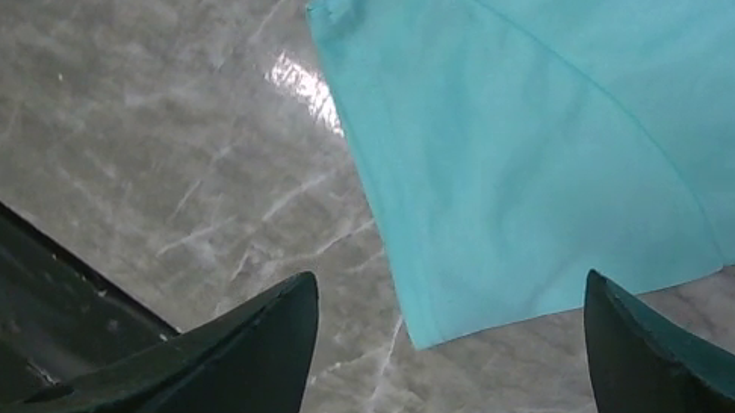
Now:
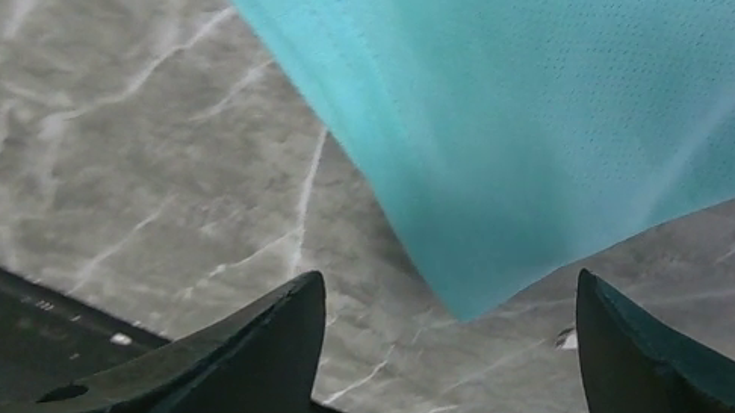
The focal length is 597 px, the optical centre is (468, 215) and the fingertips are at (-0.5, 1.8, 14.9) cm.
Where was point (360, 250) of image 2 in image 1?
[426, 361]
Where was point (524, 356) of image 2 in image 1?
out of view
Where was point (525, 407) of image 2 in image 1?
out of view
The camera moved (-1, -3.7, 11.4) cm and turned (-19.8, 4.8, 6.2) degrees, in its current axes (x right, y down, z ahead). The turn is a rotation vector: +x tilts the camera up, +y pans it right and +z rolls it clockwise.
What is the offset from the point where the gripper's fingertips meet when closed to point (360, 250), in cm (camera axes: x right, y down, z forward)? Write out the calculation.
Same point in image 1: (426, 361)
Lens distortion: small
Without the rotation = (426, 361) rotated by (19.8, -4.8, -6.2) degrees = (381, 159)
Disparity in y = 159 - 250 = -91 px
Pixels from centre = 159 - 215 = -56 px
Depth = (focal length * move down - pixels from centre * move ahead) / disparity = (597 * (-3.7) - (-56) * 11.4) / (-91) = (-2208.9 - (-638.4)) / (-91) = -1570.5 / (-91) = 17.3 cm
Right of the camera = (x - centre x) * depth / focal length = (360 - 468) * 17.3 / 597 = -3.1 cm
Down from the camera = (y - centre y) * depth / focal length = (250 - 215) * 17.3 / 597 = 1.0 cm
From the fingertips = (right, down, depth) - fingertips = (-3.1, 1.0, 17.3) - (-0.5, 1.8, 14.9) = (-2.6, -0.8, 2.4) cm
Is that point where the fingertips would close? no
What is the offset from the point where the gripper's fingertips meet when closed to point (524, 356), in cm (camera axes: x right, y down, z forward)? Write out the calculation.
Same point in image 1: out of view, so can't triangulate
Estimated depth: about 18.7 cm
Right of the camera = (x - centre x) * depth / focal length = (524 - 468) * 18.7 / 597 = 1.8 cm
Down from the camera = (y - centre y) * depth / focal length = (356 - 215) * 18.7 / 597 = 4.4 cm
From the fingertips = (right, down, depth) - fingertips = (1.8, 4.4, 18.7) - (-0.5, 1.8, 14.9) = (2.3, 2.6, 3.8) cm
Is that point where the fingertips would close? no
